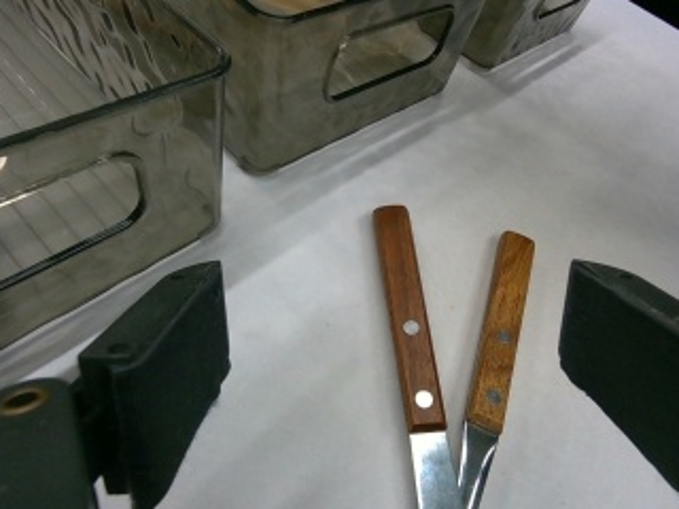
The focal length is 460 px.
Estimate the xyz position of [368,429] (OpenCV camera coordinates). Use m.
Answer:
(0.010, 0.061, 0.159)

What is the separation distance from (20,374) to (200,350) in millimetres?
99

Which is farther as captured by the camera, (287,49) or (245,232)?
(245,232)

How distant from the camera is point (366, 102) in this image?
0.229m

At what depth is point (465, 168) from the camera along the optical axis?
24.9cm

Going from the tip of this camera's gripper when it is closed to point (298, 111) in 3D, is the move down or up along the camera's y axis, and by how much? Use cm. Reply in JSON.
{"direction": "up", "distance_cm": 6.8}

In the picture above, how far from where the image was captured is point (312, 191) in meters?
0.216

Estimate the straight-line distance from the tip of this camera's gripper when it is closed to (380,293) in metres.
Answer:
0.080

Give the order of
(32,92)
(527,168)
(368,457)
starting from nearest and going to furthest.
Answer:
(368,457), (32,92), (527,168)

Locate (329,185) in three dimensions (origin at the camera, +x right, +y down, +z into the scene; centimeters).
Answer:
(-0.4, -3.3, 22.1)

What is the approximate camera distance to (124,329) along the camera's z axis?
0.236 ft

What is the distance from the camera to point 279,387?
0.161m

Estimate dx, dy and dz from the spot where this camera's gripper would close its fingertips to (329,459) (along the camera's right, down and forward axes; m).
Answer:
(-0.017, 0.060, 0.038)

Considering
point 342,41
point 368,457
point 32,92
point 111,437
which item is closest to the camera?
point 111,437

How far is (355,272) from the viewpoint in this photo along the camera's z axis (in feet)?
0.641

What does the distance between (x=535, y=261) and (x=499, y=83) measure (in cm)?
14.9

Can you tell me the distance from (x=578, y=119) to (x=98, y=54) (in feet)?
0.933

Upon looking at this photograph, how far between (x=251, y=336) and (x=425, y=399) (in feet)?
0.217

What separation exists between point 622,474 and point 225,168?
0.673ft

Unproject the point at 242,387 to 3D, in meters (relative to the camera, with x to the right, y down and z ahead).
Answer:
(-0.033, 0.045, 0.159)

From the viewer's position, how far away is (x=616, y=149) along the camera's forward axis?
0.962ft

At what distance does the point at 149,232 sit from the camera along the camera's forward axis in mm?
160

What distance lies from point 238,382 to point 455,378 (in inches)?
3.20

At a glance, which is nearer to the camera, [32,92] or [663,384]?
[663,384]

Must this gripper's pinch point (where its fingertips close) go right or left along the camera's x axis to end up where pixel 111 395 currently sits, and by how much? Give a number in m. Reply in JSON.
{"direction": "left", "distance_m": 0.046}

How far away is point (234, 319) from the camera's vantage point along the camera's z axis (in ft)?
0.566

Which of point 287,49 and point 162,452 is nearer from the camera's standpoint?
point 162,452
